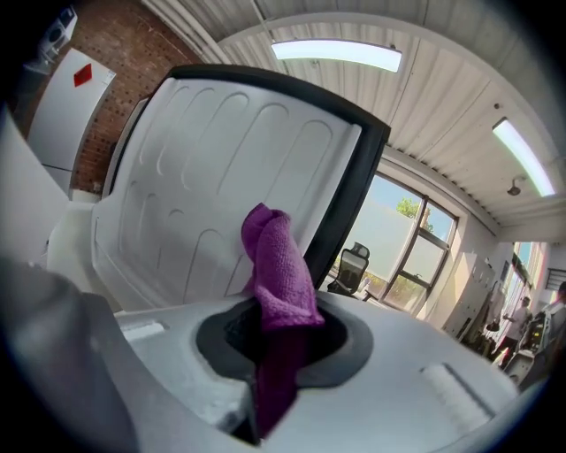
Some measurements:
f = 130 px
Question: Give an estimate of the distance between point (277, 287) and the purple cloth @ (278, 264). A rough figure will do. Reply in plain English.
Answer: Between point (277, 287) and the purple cloth @ (278, 264), the distance is 12 millimeters.

Question: Give an estimate of the distance between point (294, 334) and point (372, 215). A rough figure will do. Reply in plain English.
Answer: Between point (294, 334) and point (372, 215), the distance is 2515 millimeters.

Question: Give an estimate of the distance between point (345, 188) and point (386, 251). A rough figure will do. Reply in plain English.
Answer: Between point (345, 188) and point (386, 251), the distance is 2543 millimeters.

Question: Give an estimate of the distance between point (397, 287) and point (358, 275). A rough figure will do. Reply in plain English.
Answer: Between point (397, 287) and point (358, 275), the distance is 1057 millimeters.

Question: Is point (294, 334) less than 40 millimeters out from the lens? (yes/no)
Answer: no

Question: Check which of the purple cloth @ (278, 264) and point (397, 287) is farther from the camera. Reply in plain English.
Answer: For the purple cloth @ (278, 264) versus point (397, 287), the deeper object is point (397, 287).

Question: Report the depth value at point (277, 287). A rough figure will do. Reply in plain English.
Answer: The distance from the camera to point (277, 287) is 65 millimeters.

Question: Tell me how far into the scene point (386, 251) sits, measured from the camera. A rough figure will do. Reply in plain English.
Answer: In camera coordinates, point (386, 251) has a depth of 1971 millimeters.

